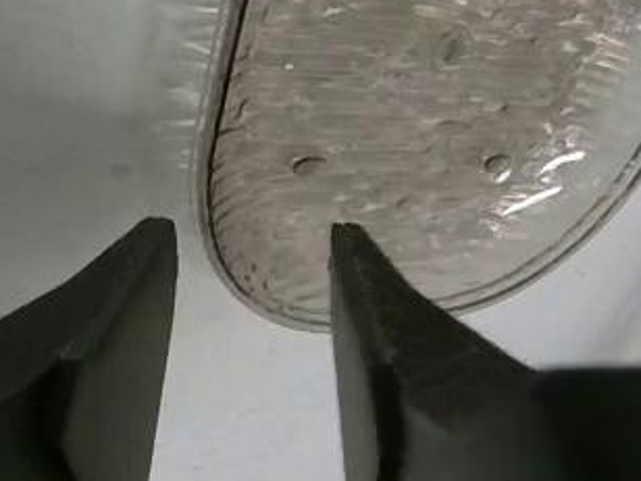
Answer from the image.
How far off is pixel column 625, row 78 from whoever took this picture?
around 24.1 cm
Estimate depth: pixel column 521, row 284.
around 27.5 cm
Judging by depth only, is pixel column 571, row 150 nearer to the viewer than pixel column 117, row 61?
nope
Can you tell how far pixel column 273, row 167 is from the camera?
around 19.6 cm
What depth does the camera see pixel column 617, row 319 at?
around 34.1 cm
